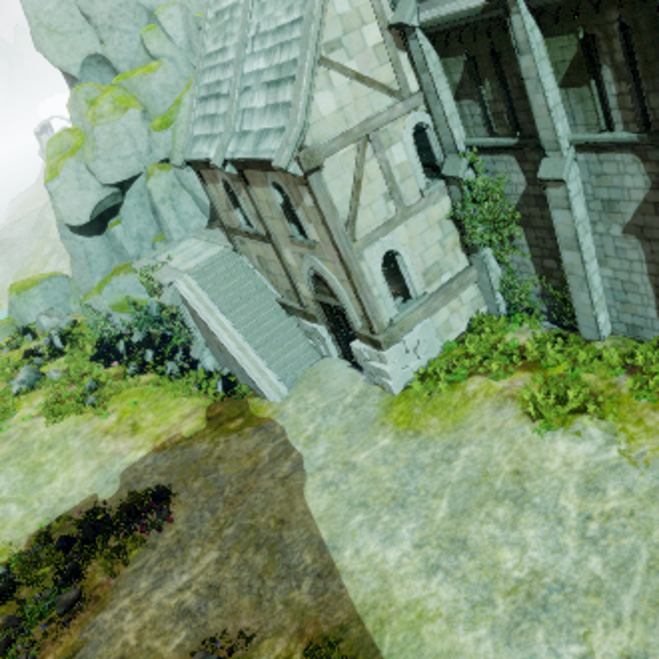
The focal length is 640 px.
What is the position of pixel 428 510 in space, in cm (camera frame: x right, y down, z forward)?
(229, 393, 1503)

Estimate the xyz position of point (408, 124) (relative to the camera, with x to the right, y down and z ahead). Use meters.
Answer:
(2.25, -5.87, 17.38)

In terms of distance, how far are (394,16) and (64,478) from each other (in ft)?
59.6

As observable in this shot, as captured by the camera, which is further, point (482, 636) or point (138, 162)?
point (138, 162)

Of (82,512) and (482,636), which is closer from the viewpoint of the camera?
(482,636)

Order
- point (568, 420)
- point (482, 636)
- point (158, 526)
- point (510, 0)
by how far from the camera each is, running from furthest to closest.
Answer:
1. point (158, 526)
2. point (568, 420)
3. point (510, 0)
4. point (482, 636)

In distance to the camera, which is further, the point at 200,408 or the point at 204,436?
the point at 200,408

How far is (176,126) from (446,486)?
66.0ft

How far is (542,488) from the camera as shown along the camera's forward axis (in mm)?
13984

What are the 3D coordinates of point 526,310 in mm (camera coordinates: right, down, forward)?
(6068, -660, 19268)

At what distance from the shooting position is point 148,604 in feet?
54.2

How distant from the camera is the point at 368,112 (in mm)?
16684

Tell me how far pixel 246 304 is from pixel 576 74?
45.9ft

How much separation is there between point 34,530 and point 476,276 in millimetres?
15621

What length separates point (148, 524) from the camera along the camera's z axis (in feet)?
62.6

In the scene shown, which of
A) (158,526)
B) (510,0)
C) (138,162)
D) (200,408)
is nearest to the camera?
(510,0)

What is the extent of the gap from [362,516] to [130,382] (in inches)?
550

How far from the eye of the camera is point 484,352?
18.0 m

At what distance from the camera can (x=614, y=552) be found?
1197 centimetres

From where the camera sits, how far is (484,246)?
18745 mm

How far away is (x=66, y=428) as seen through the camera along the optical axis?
24.7 m

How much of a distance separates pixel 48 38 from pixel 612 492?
3038 centimetres

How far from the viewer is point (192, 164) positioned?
22495 millimetres
